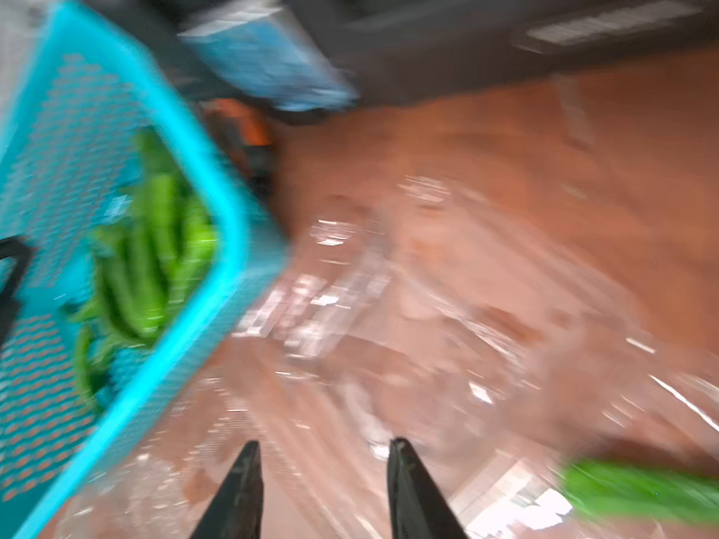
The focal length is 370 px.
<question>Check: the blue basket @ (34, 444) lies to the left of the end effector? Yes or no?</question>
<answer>yes</answer>
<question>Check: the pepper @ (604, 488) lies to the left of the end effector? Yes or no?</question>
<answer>no</answer>
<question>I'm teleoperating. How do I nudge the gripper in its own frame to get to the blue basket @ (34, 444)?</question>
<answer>0.278 m left, then 0.211 m down, then 0.168 m forward</answer>
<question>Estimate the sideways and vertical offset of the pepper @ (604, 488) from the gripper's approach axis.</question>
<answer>0.130 m right, then 0.089 m down</answer>
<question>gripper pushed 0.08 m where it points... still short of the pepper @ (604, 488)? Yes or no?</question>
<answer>no</answer>
